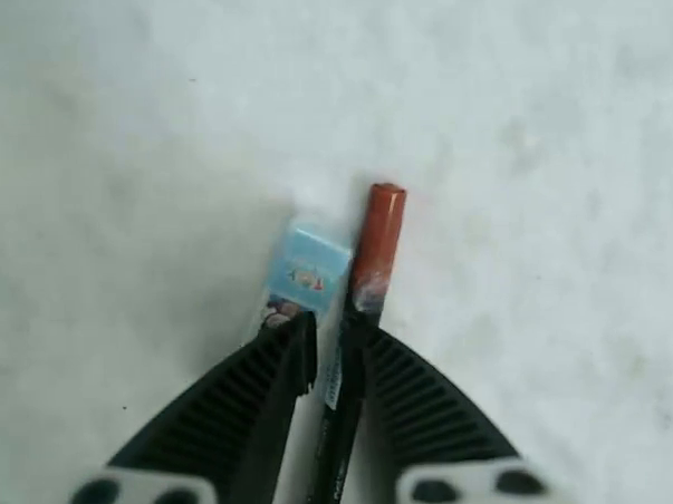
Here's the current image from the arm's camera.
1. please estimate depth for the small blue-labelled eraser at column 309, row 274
13.6 cm
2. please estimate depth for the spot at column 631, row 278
13.8 cm
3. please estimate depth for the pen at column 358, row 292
13.5 cm
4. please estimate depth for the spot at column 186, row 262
14.9 cm
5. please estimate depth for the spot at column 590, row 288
14.0 cm
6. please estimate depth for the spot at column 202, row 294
15.1 cm
